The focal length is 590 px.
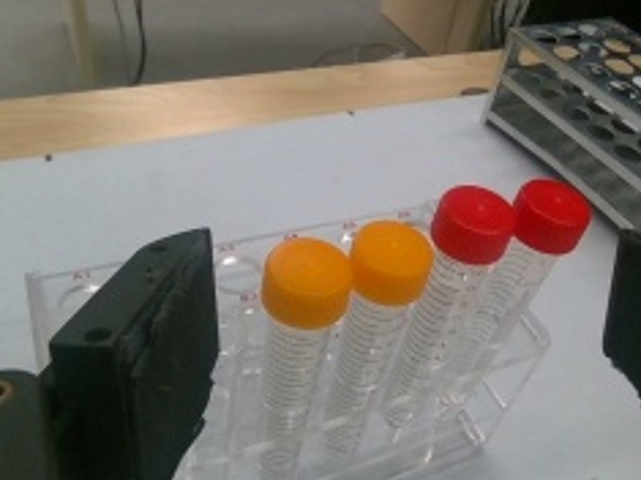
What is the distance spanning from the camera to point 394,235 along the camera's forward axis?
14.8 cm

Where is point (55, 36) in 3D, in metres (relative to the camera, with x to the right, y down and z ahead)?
(-0.819, -0.631, 1.901)

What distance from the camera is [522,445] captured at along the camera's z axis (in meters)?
0.245

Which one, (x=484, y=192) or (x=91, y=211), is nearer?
(x=484, y=192)

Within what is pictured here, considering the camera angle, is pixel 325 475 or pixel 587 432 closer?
pixel 325 475

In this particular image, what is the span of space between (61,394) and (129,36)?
6.557 feet

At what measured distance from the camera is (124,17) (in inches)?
75.04

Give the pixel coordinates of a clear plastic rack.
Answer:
[320, 478]

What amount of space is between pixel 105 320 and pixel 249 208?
0.270 m

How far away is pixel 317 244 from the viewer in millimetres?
143

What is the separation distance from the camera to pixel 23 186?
32.8 cm

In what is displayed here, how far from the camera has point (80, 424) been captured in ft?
0.216

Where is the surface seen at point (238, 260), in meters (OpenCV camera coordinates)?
(-0.028, 0.007, 0.209)

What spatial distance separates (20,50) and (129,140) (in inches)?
65.78

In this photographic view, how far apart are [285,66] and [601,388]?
5.861ft

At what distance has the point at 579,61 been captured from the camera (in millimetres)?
367

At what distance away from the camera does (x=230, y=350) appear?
18.0cm

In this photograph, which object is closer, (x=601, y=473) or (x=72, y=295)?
(x=72, y=295)
